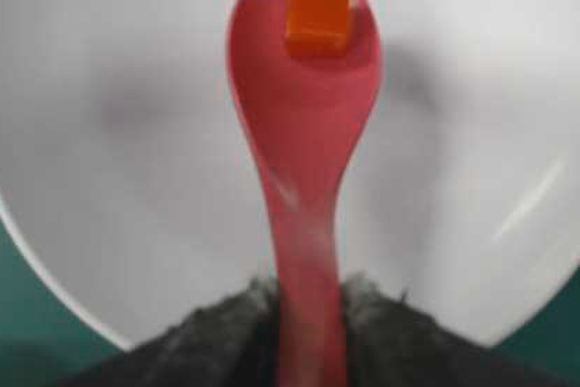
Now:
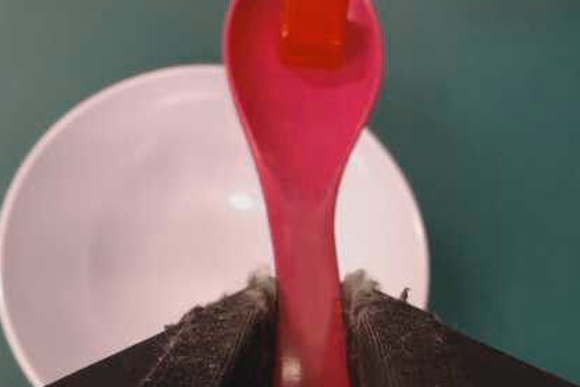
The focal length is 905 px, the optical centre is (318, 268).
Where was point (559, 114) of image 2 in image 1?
out of view
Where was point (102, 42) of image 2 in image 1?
out of view
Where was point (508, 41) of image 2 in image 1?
out of view
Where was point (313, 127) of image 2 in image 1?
moved
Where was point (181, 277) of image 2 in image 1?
hidden
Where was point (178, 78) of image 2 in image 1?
out of view
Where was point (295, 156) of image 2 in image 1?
moved
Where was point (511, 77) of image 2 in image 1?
out of view
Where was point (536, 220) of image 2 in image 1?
out of view
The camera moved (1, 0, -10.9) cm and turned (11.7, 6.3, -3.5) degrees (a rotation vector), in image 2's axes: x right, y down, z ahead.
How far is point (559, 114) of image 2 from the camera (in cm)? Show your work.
Match in image 1: out of view, so can't triangulate
Depth by eye ≈ 44.3 cm
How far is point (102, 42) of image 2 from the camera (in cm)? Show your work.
Match in image 1: out of view, so can't triangulate
Depth by eye ≈ 41.5 cm
